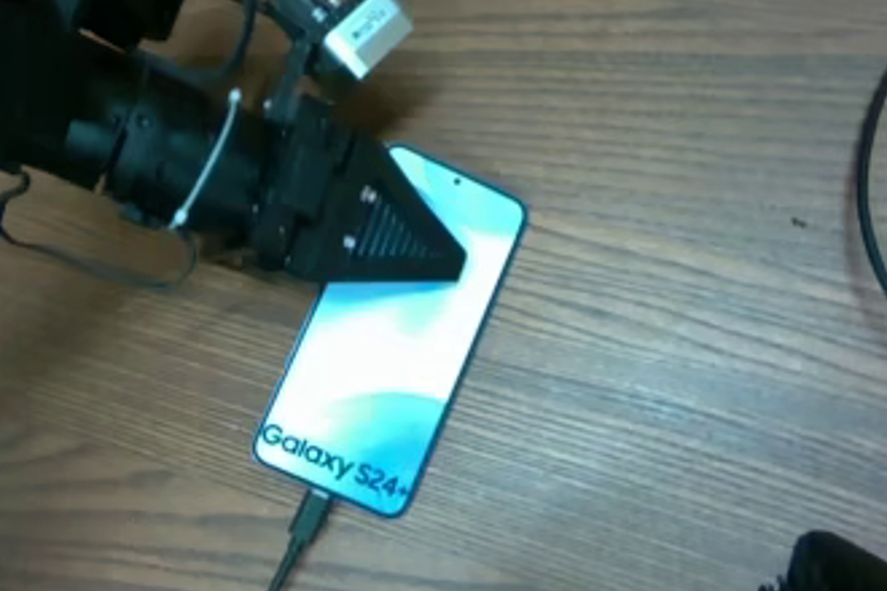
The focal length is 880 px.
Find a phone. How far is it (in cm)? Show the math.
Position in the image: (361, 401)
Edges: (323, 490), (461, 172)
Size in pixels = √((461 − 323)² + (490 − 172)²) = 347 px
Actual size ≈ 16.3 cm
Depth = focal length × actual size ÷ size in pixels = 880 × 16.3 ÷ 347 = 41.3 cm
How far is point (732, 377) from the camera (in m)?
0.382
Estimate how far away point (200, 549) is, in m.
0.410
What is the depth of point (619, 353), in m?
0.394
